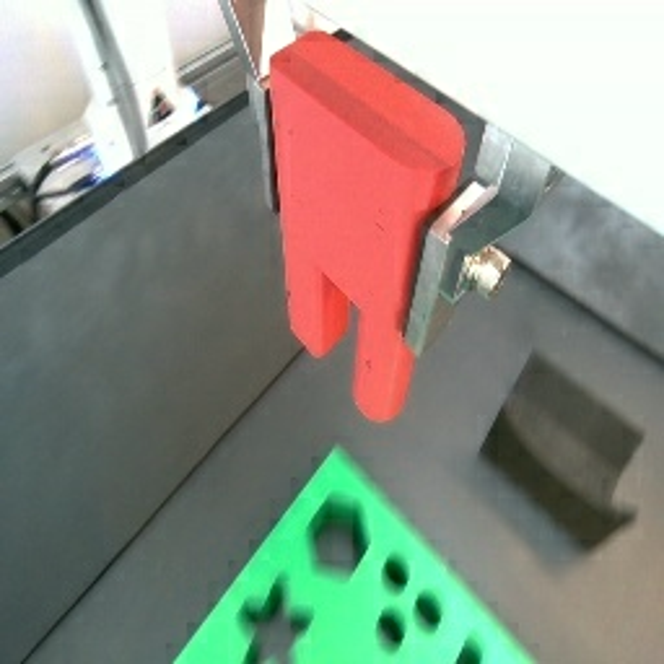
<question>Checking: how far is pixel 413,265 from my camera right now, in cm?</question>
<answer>around 12.5 centimetres</answer>
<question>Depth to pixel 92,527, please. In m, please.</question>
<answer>around 0.370 metres</answer>
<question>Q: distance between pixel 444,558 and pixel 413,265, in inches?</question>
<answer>around 12.8 inches</answer>
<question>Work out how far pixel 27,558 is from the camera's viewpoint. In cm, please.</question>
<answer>around 34.3 centimetres</answer>
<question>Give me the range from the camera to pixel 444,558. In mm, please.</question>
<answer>around 385 millimetres</answer>
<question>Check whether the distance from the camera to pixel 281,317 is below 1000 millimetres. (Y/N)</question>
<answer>Y</answer>
